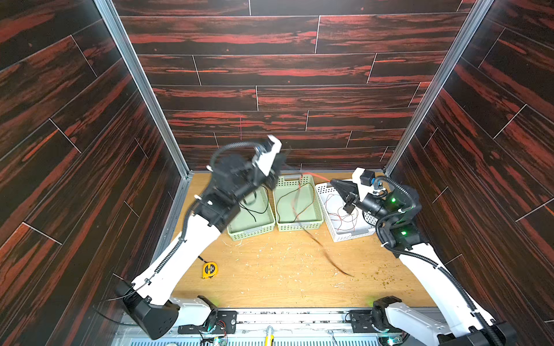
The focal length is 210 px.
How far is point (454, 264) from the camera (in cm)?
80.1
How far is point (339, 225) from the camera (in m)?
0.996
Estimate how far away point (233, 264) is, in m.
0.892
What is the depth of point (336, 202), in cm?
106.9
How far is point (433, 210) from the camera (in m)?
0.896
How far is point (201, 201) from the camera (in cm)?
48.2
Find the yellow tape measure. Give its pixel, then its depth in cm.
(209, 269), 85.9 cm
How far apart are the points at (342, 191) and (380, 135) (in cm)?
61.4
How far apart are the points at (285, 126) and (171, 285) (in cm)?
80.6
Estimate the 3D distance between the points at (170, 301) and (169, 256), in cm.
16.1
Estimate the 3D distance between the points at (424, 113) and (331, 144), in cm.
41.9
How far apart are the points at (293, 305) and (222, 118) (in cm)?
84.3
